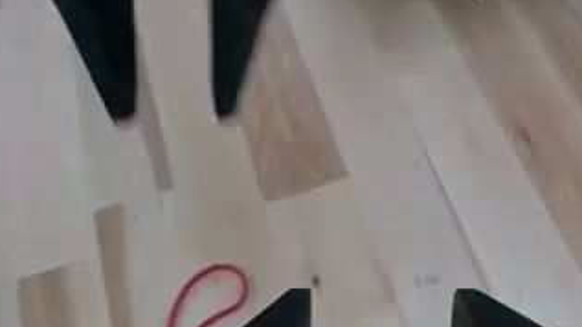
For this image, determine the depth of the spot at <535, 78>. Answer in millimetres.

332 mm

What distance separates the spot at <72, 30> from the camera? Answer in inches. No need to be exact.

9 in

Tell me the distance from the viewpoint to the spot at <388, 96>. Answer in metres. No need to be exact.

0.34 m

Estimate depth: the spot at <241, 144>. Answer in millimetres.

332 mm

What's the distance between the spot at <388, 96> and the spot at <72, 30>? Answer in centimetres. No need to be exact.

18 cm

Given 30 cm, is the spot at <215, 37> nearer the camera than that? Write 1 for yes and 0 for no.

1

